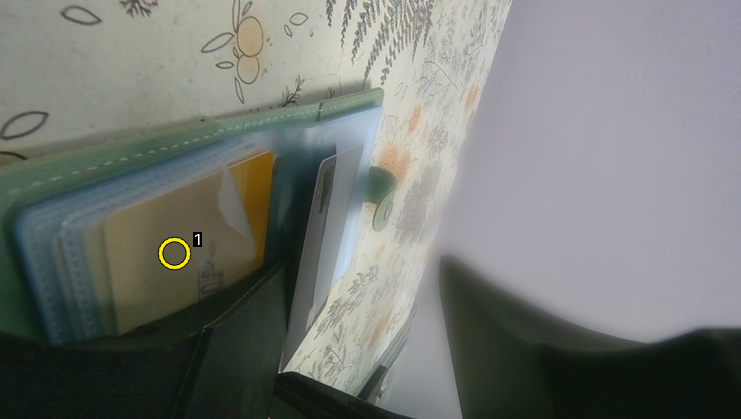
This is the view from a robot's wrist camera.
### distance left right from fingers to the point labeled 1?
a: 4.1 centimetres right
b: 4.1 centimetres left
b

